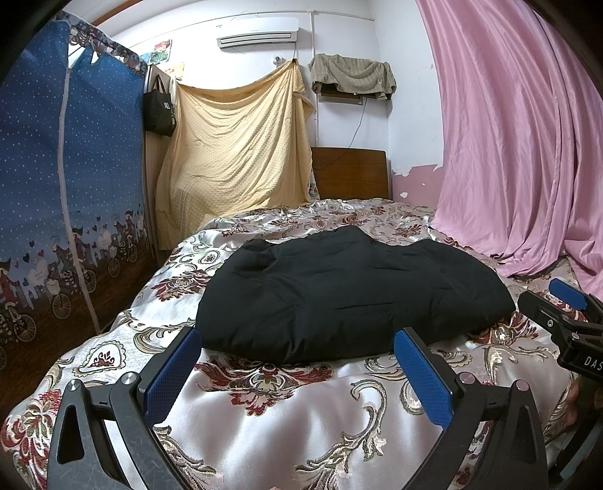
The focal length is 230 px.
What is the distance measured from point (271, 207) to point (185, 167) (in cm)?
67.5

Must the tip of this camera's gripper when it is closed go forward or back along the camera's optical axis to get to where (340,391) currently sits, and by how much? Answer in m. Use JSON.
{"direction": "forward", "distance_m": 0.037}

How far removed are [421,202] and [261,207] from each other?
119.4cm

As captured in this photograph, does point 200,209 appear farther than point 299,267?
Yes

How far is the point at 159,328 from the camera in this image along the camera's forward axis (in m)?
0.279

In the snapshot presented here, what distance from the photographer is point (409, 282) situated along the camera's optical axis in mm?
297

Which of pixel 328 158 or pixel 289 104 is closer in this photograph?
pixel 289 104

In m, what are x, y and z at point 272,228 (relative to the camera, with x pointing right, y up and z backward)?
(-0.109, 0.146, -0.981)

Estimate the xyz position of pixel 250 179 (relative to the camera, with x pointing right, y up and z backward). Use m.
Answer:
(-0.321, 0.570, -1.494)

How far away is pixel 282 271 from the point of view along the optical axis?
0.358 m

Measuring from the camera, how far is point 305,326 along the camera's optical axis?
0.267 meters

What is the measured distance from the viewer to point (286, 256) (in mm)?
382

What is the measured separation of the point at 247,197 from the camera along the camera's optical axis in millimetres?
1451

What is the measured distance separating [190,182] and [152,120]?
1.730 ft

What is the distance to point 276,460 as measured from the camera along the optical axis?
0.348 feet

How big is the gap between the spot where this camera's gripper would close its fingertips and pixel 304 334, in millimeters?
140

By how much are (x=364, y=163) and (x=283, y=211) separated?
3.226 ft

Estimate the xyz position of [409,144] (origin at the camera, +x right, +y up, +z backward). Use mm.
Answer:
(931, 985, -1593)

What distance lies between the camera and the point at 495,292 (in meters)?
0.296

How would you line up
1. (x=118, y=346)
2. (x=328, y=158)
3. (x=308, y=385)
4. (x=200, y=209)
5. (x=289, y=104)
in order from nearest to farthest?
(x=308, y=385), (x=118, y=346), (x=200, y=209), (x=289, y=104), (x=328, y=158)

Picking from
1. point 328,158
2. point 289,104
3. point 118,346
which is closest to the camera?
point 118,346

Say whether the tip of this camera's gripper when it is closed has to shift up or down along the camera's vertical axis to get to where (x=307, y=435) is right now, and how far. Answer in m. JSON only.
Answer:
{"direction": "down", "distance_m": 0.081}

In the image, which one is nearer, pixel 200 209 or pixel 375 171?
pixel 200 209

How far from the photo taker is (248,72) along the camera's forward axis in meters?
1.590

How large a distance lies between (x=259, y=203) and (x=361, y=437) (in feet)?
4.725

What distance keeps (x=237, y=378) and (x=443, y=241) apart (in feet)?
2.824

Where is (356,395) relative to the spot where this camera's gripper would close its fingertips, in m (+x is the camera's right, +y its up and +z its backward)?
(0.047, -0.070, -0.029)
